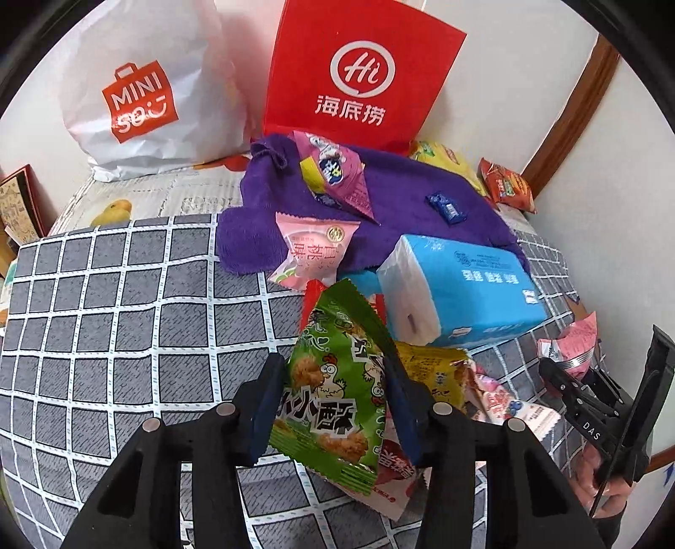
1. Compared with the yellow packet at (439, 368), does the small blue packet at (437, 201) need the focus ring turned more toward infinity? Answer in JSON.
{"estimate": "yes"}
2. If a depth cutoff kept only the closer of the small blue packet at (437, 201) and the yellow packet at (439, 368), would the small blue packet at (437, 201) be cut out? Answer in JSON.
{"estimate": "yes"}
